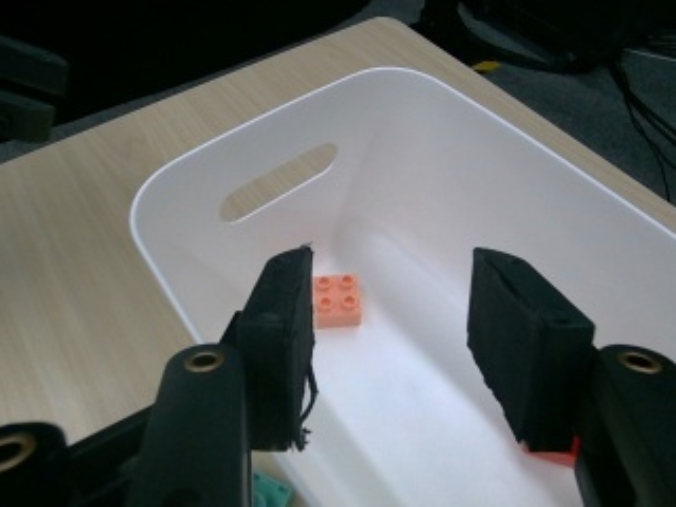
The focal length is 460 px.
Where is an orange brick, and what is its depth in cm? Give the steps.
Pixel: (339, 298)
Endpoints: (335, 276), (339, 326)
Span in pixels = sqrt((339 - 335)**2 + (326 - 276)**2) = 50 px
Actual span ~ 3.5 cm
Distance = focal length * actual span / span in pixels = 460 * 3.5 / 50 = 32.2 cm
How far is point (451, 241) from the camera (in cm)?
31.8
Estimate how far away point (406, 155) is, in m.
0.299
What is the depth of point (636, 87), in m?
1.558
